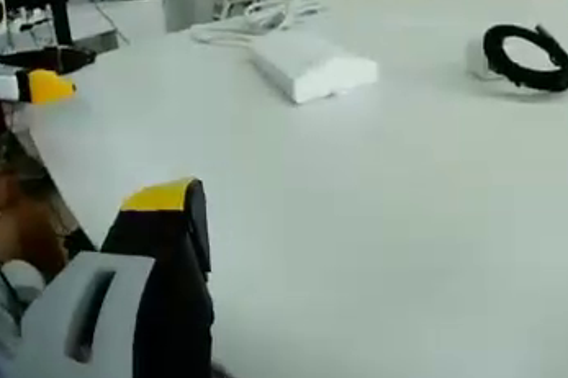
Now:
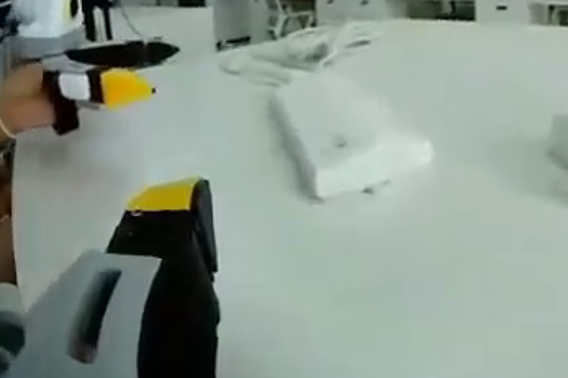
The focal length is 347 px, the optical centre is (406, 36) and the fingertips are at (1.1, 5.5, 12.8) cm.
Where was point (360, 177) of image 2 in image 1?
[328, 85]
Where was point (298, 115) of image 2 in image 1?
[271, 54]
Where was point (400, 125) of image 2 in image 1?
[353, 54]
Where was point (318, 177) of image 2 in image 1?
[295, 84]
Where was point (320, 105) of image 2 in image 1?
[288, 48]
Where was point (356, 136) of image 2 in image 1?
[321, 59]
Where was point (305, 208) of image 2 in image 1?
[284, 111]
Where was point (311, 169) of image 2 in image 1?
[289, 81]
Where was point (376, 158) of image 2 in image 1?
[338, 71]
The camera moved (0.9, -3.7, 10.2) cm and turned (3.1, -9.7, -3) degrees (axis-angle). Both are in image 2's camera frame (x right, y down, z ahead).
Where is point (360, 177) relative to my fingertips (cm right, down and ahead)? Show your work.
Same point in image 1: (328, 85)
Lens distortion: too large to triangulate
Depth: about 23.0 cm
Right of the camera: about -3.2 cm
Down from the camera: about 10.0 cm
Offset = (right, down, depth) - fingertips = (-3.2, 10.0, 23.0) - (1.1, 5.5, 12.8) = (-4.3, 4.5, 10.2) cm
Between the fingers? no
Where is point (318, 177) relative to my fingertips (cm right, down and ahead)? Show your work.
Same point in image 1: (295, 84)
Lens distortion: too large to triangulate
Depth: about 21.7 cm
Right of the camera: about -6.0 cm
Down from the camera: about 9.6 cm
Offset = (right, down, depth) - fingertips = (-6.0, 9.6, 21.7) - (1.1, 5.5, 12.8) = (-7.1, 4.1, 8.9) cm
Between the fingers? no
